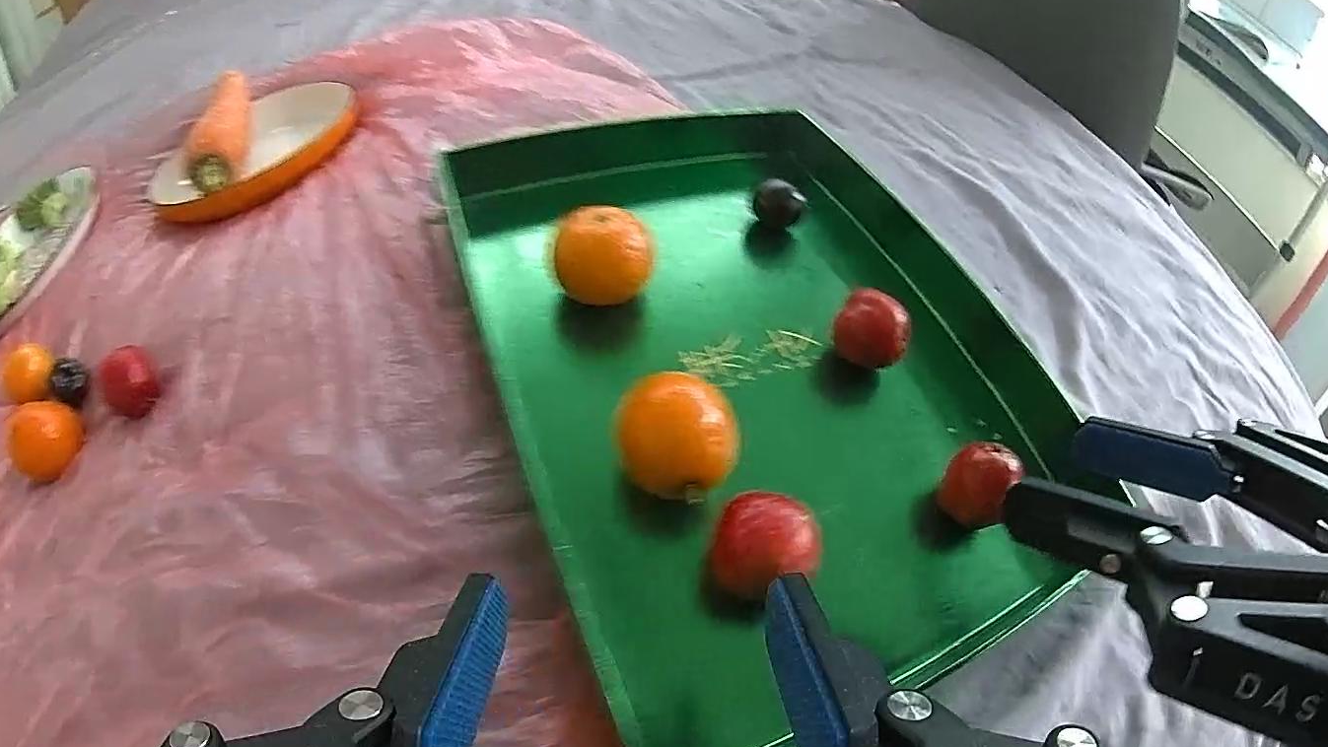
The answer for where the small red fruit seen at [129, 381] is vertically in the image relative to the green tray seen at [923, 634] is up.
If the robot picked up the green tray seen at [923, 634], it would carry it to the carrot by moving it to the left in the frame.
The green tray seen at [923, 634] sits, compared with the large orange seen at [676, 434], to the right in the photo.
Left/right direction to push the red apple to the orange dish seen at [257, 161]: left.
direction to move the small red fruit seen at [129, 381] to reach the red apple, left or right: right
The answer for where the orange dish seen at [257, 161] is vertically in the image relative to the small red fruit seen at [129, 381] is up.
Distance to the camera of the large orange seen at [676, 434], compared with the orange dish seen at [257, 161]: closer.
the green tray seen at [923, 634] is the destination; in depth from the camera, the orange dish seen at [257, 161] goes closer
